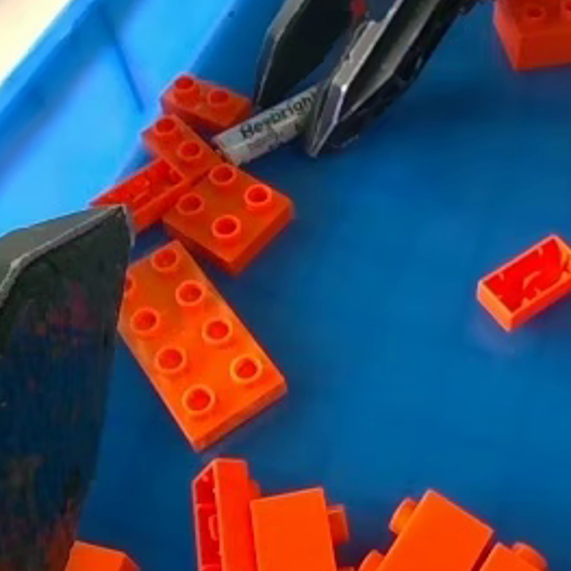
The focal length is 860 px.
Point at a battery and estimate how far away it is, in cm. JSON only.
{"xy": [261, 127], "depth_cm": 28.9}
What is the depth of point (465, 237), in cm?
26.9
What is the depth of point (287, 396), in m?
0.236
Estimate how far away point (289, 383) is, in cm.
23.9
